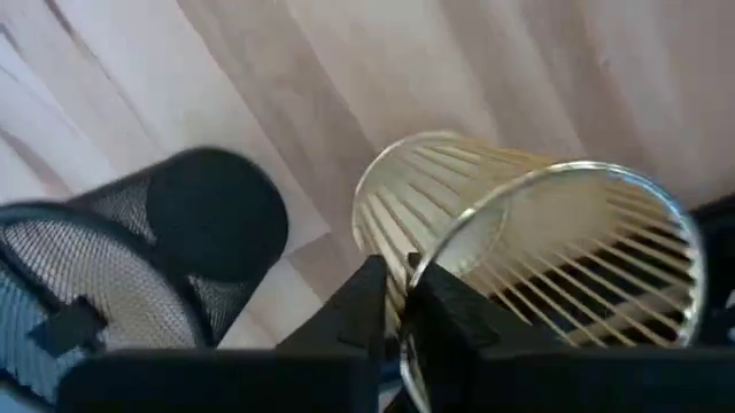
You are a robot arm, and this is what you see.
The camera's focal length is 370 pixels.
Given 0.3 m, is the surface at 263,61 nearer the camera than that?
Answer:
yes
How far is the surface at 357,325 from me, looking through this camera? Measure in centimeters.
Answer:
6
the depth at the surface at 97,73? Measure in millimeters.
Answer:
184
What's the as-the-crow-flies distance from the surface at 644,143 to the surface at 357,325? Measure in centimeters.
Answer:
17
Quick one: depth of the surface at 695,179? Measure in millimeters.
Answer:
173
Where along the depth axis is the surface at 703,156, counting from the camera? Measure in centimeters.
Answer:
17
